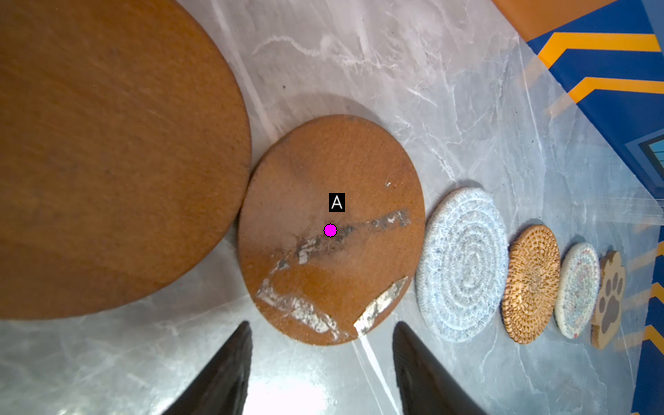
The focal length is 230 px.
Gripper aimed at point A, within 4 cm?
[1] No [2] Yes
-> [2] Yes
